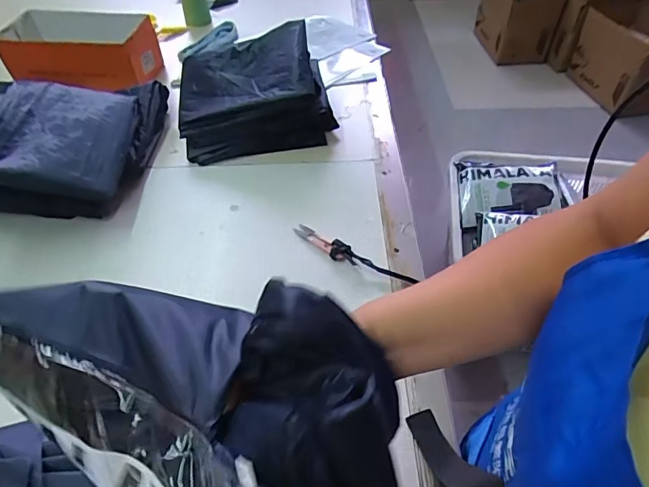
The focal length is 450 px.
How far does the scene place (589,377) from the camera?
20.9 cm

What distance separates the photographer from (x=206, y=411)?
10.13 inches

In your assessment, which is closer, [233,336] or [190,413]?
[190,413]

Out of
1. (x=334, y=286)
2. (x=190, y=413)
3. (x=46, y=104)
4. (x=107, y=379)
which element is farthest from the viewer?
(x=46, y=104)

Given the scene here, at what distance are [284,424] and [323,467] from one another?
0.04 meters

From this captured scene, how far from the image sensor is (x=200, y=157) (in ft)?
2.76

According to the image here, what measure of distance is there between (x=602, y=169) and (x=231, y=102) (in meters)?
1.54

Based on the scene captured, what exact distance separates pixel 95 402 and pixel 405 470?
1.126 ft

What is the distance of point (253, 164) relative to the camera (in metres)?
0.84

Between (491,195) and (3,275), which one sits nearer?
(3,275)

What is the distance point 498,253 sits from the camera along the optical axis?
13.55 inches

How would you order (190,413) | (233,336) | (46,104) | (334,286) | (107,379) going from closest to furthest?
(190,413) < (107,379) < (233,336) < (334,286) < (46,104)

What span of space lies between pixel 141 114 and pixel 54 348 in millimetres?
656

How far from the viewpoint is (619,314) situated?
21.1 cm

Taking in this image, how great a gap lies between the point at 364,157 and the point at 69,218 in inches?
20.54

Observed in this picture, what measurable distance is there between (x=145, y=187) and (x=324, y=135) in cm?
34.8

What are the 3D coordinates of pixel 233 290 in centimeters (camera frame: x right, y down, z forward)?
(-13.4, 6.9, 65.9)

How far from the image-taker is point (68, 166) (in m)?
0.68

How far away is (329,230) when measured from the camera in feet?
2.31

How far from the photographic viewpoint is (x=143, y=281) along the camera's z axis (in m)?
0.67

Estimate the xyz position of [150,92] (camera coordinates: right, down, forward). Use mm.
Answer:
(-344, -299, 881)

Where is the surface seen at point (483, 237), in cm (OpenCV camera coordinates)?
(50.2, -1.9, 140.8)
